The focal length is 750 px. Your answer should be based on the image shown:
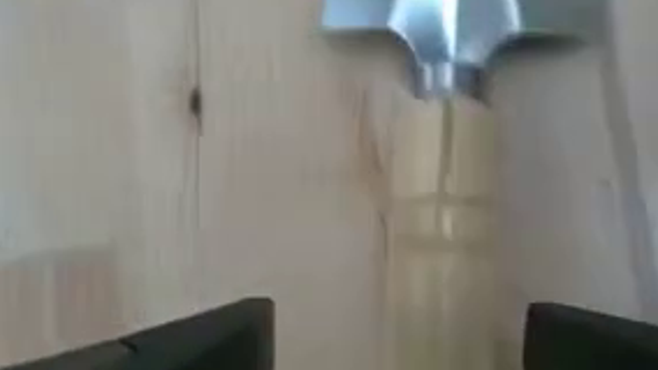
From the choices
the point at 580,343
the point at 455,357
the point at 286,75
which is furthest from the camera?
the point at 286,75

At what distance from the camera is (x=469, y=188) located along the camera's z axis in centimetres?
12.4

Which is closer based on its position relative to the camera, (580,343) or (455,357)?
(580,343)

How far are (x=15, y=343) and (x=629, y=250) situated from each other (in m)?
0.114

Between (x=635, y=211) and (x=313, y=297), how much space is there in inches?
2.25

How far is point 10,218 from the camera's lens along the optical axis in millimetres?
148

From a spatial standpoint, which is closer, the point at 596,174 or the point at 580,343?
the point at 580,343

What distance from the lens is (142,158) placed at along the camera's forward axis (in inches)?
5.70

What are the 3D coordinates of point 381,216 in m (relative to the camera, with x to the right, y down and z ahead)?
(0.009, 0.006, 0.134)

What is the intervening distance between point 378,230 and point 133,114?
0.053 metres

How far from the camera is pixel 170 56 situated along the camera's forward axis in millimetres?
147

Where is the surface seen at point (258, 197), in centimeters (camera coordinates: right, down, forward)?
(-1.3, 0.2, 13.9)

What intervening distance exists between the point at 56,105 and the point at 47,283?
35 mm

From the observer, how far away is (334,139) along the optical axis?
0.138m

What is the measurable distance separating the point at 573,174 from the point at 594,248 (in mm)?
13

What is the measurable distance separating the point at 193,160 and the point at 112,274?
0.087ft

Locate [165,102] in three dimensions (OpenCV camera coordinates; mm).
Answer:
(-31, -16, 146)

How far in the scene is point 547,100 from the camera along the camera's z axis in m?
0.132

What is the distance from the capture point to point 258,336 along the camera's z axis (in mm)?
93

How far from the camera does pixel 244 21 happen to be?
0.476 feet

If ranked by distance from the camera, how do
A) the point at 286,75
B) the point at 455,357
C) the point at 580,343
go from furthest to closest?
the point at 286,75 > the point at 455,357 > the point at 580,343

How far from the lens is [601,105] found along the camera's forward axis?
130 millimetres

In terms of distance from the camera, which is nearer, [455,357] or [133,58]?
[455,357]
